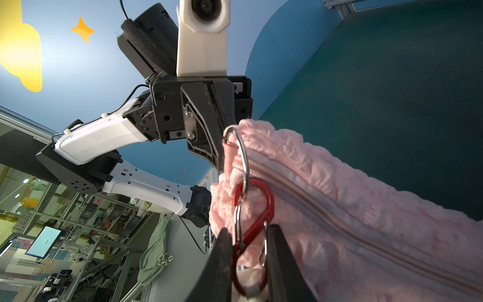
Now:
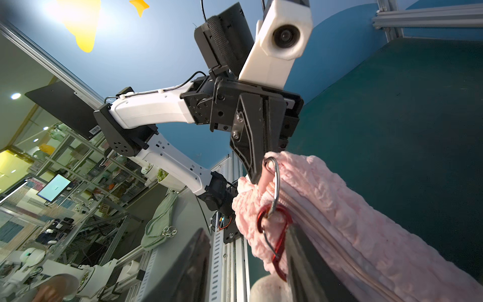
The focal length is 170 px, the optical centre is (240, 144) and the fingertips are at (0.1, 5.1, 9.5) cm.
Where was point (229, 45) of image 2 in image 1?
[159, 49]
